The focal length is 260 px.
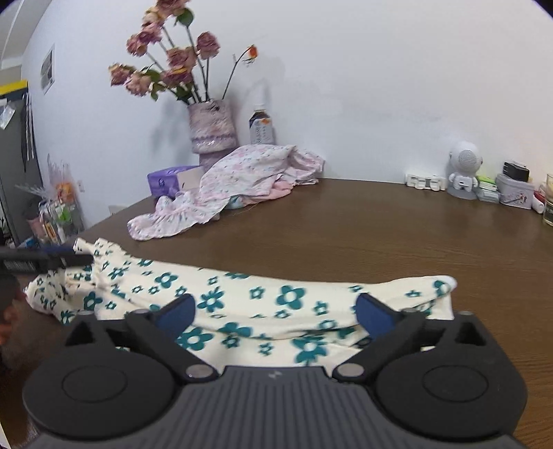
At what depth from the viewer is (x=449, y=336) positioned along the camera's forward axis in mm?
63

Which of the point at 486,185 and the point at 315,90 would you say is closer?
the point at 486,185

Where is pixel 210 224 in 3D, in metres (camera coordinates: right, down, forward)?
(-0.117, -0.017, 0.451)

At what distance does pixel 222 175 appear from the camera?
0.541 m

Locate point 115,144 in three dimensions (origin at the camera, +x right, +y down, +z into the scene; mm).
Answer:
(-770, -432, 1013)

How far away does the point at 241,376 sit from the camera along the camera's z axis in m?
0.054

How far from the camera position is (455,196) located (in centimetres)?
49.3

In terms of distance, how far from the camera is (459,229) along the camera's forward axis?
1.152 feet

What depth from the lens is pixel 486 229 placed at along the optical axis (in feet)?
1.119

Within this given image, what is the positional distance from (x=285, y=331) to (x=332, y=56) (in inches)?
25.44

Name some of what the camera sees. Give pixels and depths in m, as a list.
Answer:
- crumpled pink floral garment (235,182): 0.530 m
- folded garment (241,304): 0.240 m
- brown wooden table (380,235): 0.362 m
- drink bottle (261,125): 0.629 m

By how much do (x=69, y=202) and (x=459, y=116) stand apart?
211.1 cm

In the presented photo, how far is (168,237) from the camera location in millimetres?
419

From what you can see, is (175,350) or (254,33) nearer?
(175,350)

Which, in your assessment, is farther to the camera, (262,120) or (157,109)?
(157,109)

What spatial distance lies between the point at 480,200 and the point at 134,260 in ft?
2.312

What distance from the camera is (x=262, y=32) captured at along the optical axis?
57.1 centimetres

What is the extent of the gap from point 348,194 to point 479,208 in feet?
0.993
